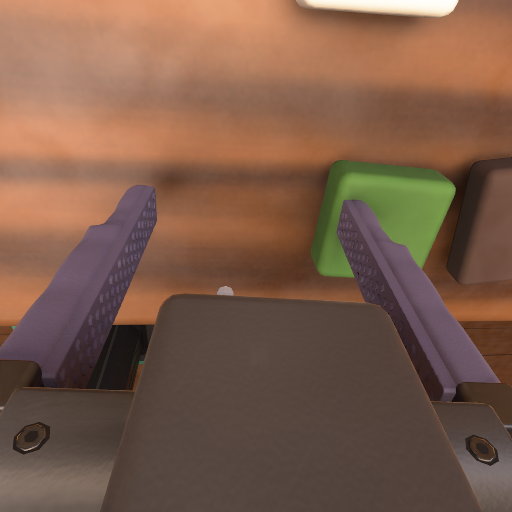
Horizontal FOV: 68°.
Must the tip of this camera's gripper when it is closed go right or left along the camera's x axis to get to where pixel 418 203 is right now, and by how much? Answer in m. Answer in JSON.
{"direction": "right", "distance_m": 0.076}

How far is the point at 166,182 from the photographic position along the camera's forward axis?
0.180 meters

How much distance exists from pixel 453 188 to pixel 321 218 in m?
0.060

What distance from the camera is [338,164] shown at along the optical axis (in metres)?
0.173

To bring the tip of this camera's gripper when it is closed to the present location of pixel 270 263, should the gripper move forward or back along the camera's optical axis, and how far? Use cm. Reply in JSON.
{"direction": "forward", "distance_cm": 4.3}

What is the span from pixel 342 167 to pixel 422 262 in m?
0.064

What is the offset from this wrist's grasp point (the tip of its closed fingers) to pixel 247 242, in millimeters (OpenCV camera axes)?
(-2, 13, 34)

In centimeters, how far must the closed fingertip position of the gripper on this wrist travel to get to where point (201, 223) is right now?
3.6

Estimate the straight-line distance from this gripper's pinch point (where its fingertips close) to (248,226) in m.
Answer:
0.029

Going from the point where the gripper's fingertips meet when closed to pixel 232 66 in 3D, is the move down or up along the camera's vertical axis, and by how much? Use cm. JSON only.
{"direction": "up", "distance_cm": 5.7}

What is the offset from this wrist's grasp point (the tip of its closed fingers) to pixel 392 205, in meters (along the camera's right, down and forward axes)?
(0.064, -0.002, 0.002)

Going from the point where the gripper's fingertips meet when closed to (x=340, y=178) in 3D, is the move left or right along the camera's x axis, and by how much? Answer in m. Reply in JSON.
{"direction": "right", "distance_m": 0.040}

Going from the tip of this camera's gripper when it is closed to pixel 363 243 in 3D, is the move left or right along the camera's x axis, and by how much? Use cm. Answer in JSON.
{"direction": "right", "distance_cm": 4.2}

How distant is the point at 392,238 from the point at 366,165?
3.6cm

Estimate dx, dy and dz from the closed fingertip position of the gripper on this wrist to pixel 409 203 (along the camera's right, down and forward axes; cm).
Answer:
(7.1, -0.3, 0.2)

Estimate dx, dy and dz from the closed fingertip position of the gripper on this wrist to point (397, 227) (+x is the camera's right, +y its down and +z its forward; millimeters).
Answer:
(68, 7, 8)

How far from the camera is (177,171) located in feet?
0.581

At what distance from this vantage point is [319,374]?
1.60 inches

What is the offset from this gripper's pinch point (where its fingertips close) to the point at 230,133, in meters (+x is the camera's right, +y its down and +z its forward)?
(-0.008, -0.035, 0.002)

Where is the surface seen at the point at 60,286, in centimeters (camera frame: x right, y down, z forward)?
(-5.1, 0.8, 9.9)
